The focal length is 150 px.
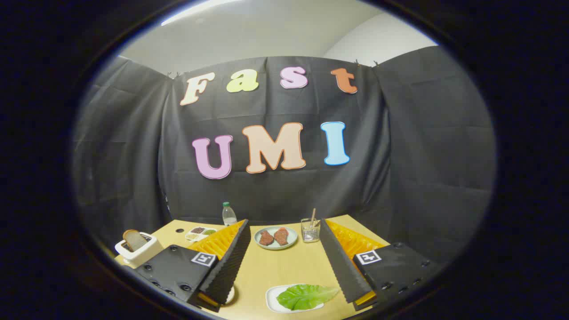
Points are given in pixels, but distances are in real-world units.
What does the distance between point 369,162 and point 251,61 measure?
1.293m

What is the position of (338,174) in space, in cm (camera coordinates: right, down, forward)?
(32.9, 6.8, 93.1)

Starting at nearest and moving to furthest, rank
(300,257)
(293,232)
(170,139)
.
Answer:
(300,257), (293,232), (170,139)

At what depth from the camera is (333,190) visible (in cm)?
92.6

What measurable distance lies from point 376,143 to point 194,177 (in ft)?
4.280

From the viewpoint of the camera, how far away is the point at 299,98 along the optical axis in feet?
2.964

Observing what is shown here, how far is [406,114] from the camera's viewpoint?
2.209 ft

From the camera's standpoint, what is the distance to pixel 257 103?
88.9 centimetres

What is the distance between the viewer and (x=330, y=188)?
0.931 m

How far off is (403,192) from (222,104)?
1473 millimetres

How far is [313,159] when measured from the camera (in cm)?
92.8

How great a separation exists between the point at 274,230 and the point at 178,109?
1.230 m

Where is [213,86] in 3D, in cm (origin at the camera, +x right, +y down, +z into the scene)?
(-58.7, -70.6, 86.3)

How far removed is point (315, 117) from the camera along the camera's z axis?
2.997 feet

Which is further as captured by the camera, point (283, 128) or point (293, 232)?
point (283, 128)

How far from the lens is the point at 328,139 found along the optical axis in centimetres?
92.0

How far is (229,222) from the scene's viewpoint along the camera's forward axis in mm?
605

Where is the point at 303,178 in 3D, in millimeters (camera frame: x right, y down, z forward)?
(98, 95, 926)

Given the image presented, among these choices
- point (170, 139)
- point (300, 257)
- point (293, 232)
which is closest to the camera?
point (300, 257)

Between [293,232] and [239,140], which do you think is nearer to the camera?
[293,232]

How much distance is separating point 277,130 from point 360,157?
58.6cm

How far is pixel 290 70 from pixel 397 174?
119.2 cm
